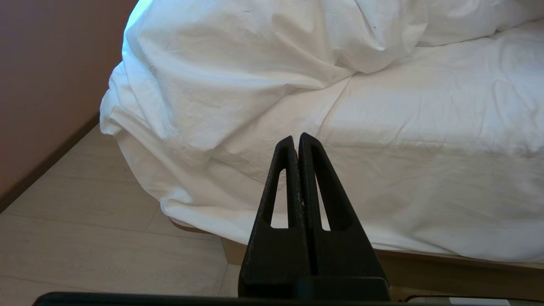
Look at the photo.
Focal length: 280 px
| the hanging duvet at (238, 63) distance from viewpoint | 39.4 cm. |
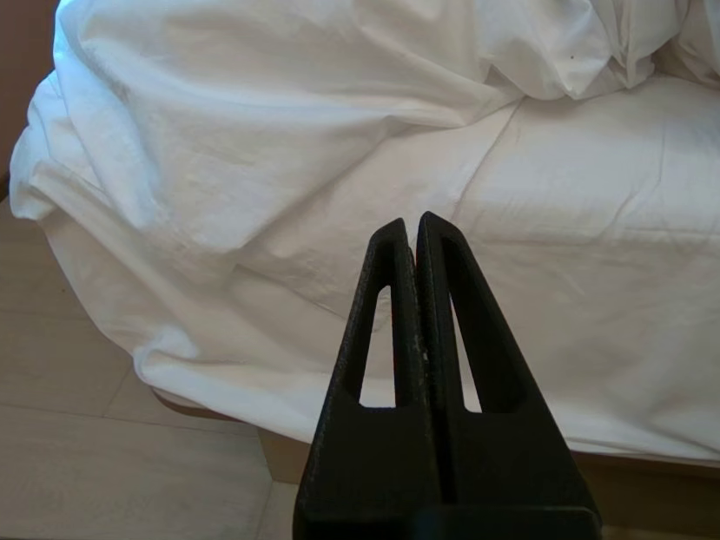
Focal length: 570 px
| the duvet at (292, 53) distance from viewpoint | 38.8 cm. |
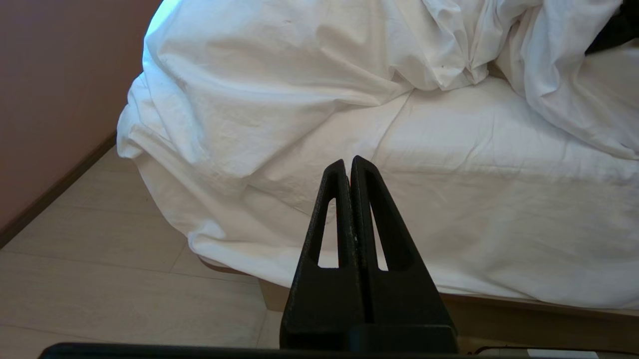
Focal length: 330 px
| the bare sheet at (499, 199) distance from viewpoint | 40.7 cm. |
